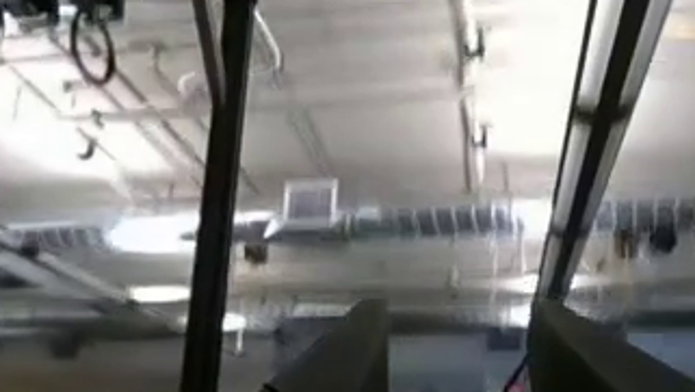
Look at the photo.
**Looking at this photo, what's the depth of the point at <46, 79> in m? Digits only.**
3.61

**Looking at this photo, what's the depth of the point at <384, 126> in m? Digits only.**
3.92

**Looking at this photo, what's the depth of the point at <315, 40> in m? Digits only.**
3.29

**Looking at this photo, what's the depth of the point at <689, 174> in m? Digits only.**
4.12

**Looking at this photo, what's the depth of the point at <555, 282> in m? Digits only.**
3.98

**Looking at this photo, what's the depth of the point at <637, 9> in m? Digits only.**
1.77

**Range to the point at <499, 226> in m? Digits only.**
4.35

